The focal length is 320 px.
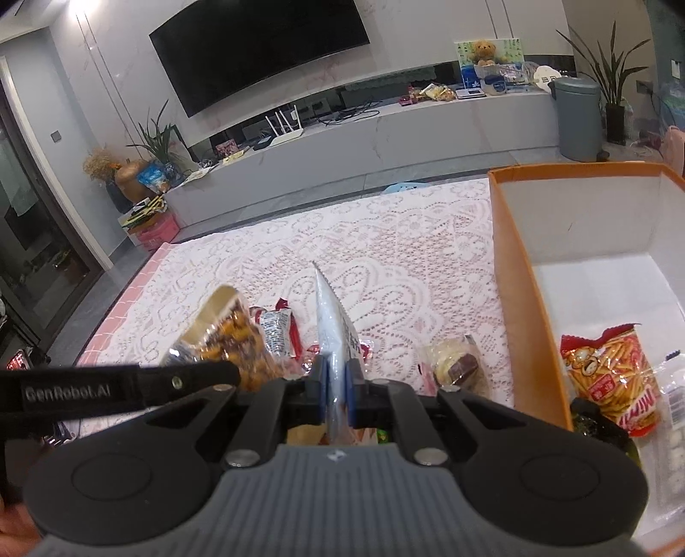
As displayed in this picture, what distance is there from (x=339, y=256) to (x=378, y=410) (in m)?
0.34

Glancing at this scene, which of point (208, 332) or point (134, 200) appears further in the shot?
point (134, 200)

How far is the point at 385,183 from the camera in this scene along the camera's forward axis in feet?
4.83

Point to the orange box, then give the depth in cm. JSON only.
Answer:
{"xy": [524, 325], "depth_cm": 17.0}

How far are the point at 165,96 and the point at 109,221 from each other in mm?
1230

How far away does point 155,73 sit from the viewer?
1.47 meters

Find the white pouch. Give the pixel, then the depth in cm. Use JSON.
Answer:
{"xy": [332, 317], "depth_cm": 14.9}

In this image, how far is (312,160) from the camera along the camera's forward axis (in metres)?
1.61

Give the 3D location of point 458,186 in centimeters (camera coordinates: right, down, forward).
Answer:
(18.8, -15.9, 45.6)

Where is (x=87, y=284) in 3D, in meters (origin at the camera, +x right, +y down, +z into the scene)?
(-2.108, -0.037, 2.112)

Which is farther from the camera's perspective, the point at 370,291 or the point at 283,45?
the point at 283,45

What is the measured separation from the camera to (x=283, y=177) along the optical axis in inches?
67.18

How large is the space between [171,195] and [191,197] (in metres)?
0.16

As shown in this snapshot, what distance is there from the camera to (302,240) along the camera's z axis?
485mm

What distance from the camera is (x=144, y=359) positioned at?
15.77 inches

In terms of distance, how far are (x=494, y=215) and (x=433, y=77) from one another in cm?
164.9

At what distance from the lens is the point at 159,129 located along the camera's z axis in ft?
5.80

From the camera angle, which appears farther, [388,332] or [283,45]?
[283,45]

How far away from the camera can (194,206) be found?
1929 millimetres
